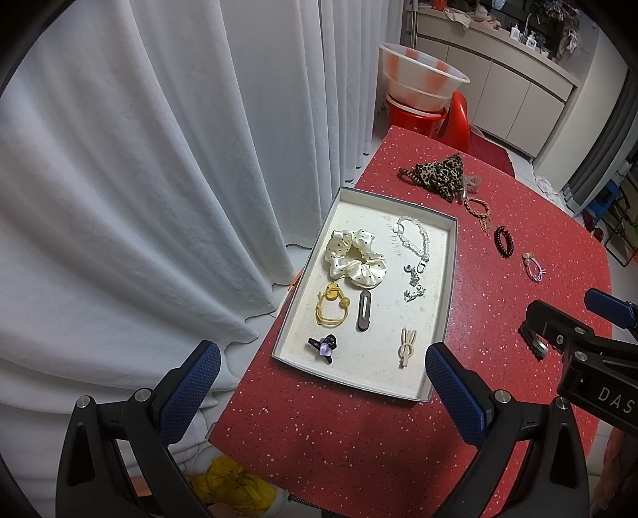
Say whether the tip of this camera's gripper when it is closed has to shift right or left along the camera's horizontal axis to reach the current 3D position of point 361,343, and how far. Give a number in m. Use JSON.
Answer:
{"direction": "right", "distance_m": 0.054}

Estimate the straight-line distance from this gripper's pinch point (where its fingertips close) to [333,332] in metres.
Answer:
0.208

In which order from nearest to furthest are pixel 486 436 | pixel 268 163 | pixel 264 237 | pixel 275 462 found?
pixel 486 436 < pixel 275 462 < pixel 268 163 < pixel 264 237

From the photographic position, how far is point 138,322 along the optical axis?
0.392m

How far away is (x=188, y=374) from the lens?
3.14 inches

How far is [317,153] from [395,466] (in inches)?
28.89

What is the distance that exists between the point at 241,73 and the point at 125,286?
450 mm

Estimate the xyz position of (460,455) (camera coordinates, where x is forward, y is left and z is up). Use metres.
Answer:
(0.239, -0.201, -0.267)

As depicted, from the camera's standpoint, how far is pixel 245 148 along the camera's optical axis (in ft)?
1.286

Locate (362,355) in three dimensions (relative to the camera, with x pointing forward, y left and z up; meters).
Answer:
(0.316, -0.055, -0.113)

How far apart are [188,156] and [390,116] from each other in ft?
3.939

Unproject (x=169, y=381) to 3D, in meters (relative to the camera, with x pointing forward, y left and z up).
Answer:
(0.074, 0.058, -0.042)

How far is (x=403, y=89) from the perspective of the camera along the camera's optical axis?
2.852 ft

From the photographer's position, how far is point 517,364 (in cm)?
28.4

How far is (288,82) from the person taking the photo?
393mm

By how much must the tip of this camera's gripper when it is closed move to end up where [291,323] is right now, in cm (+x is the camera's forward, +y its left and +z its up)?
(20.9, 4.2, -3.8)

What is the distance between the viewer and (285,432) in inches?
11.01

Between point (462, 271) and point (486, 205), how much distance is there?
17.4cm

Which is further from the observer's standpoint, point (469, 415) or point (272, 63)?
point (272, 63)

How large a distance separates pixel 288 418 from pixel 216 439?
11.8 cm

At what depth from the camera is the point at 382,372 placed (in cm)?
30.4

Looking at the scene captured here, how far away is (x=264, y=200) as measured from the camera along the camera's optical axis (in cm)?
53.1

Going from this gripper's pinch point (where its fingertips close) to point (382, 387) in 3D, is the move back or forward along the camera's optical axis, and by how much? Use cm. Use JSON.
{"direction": "forward", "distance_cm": 16.5}

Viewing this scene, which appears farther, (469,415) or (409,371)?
(409,371)

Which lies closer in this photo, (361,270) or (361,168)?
(361,270)

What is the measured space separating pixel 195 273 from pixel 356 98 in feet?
2.600

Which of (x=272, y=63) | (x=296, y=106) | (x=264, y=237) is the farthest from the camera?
(x=264, y=237)
